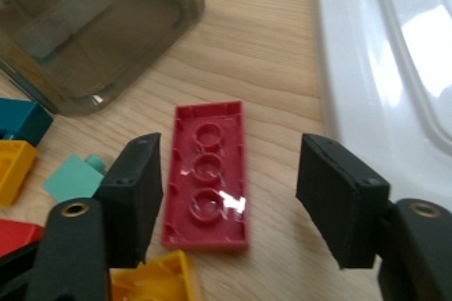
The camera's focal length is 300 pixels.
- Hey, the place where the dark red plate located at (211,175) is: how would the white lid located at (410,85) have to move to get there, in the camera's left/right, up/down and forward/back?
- 3.5in left, 1.5in down and 0.4in back
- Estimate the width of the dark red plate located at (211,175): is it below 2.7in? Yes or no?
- Yes
